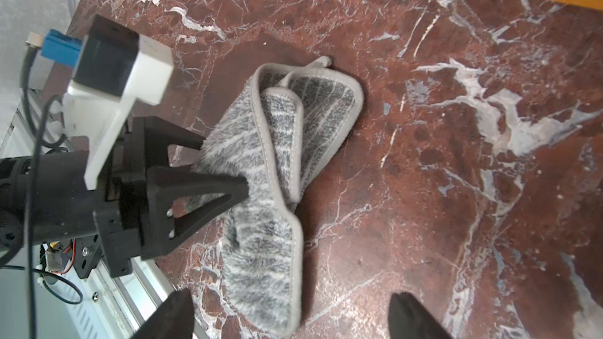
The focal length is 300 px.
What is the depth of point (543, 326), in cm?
15.7
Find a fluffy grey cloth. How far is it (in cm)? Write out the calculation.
Location: (278, 135)
Endpoints: (230, 301), (298, 67)
Size in the image = √((298 - 230)² + (301 - 67)²) = 244 px
Physical size ≈ 18.7 cm
Depth = focal length × physical size / size in the image = 300 × 18.7 / 244 = 23.0 cm
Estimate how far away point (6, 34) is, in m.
0.526
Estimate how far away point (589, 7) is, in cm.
15.9
